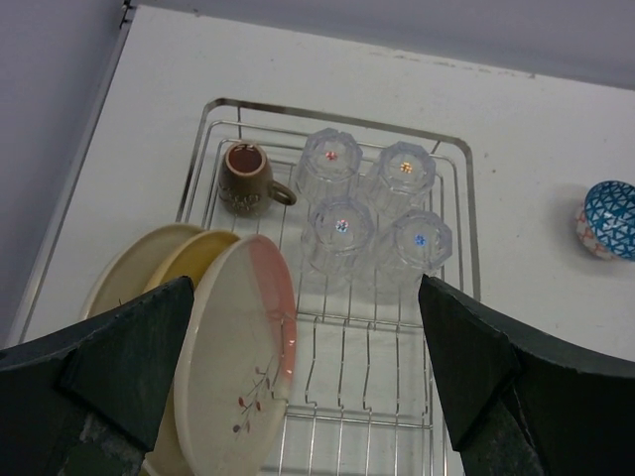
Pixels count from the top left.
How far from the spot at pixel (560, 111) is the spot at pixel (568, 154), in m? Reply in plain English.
The spot at pixel (568, 154) and the spot at pixel (560, 111) are 0.082 meters apart.
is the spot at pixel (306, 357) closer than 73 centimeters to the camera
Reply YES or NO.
YES
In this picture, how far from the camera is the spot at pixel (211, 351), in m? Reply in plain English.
In this image, the depth of the spot at pixel (211, 351) is roughly 0.272 meters.
